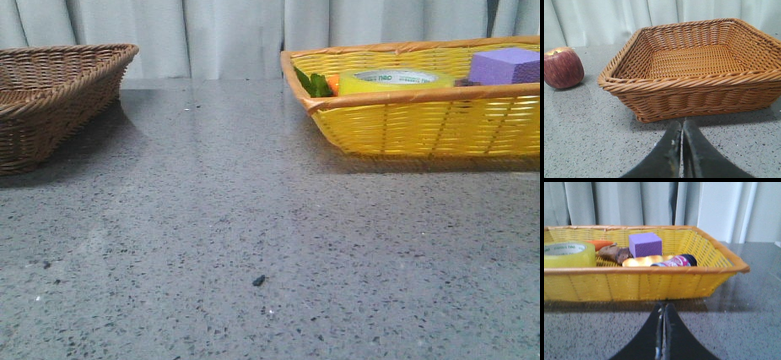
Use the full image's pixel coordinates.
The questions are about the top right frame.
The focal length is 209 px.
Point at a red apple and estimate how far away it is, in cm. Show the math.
Position in the image: (562, 68)
Opposite edges: (564, 46), (564, 88)
Span in the image = 88 - 46 = 42 px
Real span ≈ 7.4 cm
Distance from the camera = focal length * real span / span in the image = 209 * 7.4 / 42 = 36.8 cm
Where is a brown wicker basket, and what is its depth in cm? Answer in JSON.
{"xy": [705, 90], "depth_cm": 22.2}
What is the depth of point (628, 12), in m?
0.61
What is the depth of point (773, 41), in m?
0.31
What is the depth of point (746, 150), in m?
0.21
